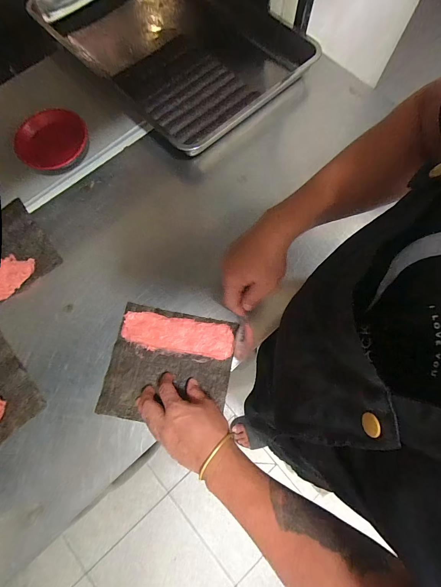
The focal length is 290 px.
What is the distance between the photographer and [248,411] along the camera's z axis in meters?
0.718

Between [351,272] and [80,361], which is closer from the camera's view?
[351,272]

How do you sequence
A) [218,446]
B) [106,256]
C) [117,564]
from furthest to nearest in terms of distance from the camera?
[117,564] > [106,256] > [218,446]

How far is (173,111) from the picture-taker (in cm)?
58.1

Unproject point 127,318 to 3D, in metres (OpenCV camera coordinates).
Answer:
(-0.159, 0.042, 0.491)

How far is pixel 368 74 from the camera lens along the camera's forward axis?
1233 mm

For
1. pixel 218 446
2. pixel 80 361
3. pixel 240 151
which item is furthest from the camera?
pixel 240 151

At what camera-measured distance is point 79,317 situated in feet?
1.649

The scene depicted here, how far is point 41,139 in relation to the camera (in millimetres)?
559

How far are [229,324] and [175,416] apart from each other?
173 mm

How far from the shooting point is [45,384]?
474 millimetres

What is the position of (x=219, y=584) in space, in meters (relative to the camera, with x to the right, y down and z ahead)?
(-0.003, 1.051, 1.036)

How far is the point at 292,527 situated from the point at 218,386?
0.205 m

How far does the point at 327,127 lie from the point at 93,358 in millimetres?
662

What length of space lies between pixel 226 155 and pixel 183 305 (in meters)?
0.346

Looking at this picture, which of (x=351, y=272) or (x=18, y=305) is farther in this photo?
(x=18, y=305)

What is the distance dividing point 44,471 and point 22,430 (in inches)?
2.91

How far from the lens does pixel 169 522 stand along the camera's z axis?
3.606 ft

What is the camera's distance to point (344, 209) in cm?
37.5

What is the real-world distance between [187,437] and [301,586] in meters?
0.181

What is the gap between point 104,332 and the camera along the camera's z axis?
0.496 meters

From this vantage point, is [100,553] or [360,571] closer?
[360,571]

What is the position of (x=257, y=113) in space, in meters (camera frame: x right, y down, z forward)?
(0.079, -0.387, 0.615)
